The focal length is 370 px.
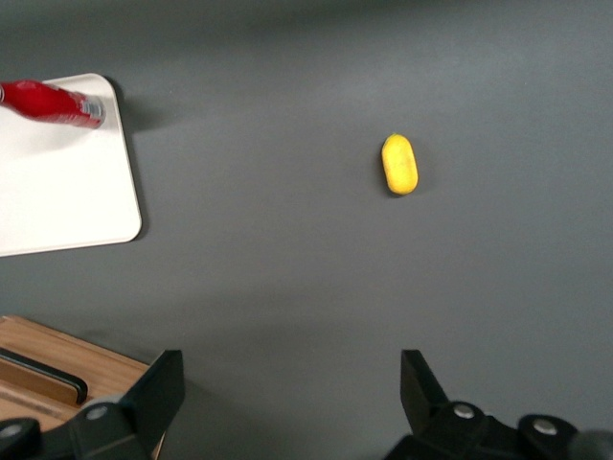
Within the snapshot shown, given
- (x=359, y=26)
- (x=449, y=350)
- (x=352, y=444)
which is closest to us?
(x=359, y=26)

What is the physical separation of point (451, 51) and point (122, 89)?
496 mm

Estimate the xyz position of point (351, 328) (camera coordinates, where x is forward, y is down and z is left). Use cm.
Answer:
(61.4, 16.2, -6.7)

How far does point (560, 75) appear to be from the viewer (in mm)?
525

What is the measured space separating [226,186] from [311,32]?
26.1cm

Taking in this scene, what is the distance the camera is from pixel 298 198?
0.579 metres

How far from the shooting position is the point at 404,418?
0.639 m

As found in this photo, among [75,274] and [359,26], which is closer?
[359,26]

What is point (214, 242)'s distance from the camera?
599 mm

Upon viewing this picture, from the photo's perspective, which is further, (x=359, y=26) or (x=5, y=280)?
(x=5, y=280)

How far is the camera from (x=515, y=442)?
3.53 inches

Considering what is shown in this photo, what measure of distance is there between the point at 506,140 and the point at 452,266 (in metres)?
0.207

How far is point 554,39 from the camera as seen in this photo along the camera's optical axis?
0.518 metres

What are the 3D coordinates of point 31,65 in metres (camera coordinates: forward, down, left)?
(0.564, -0.254, 0.431)

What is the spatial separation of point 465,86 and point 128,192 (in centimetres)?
54.1

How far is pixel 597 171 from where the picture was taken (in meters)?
0.547

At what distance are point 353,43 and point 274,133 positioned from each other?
17.4 cm

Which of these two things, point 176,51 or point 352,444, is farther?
point 352,444

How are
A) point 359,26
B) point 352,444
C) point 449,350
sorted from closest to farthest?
point 359,26 < point 449,350 < point 352,444

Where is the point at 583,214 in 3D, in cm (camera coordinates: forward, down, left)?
(55.9, -2.5, -41.8)

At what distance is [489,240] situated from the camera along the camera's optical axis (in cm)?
57.4

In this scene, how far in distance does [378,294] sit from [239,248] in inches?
9.34

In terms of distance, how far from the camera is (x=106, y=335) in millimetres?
641
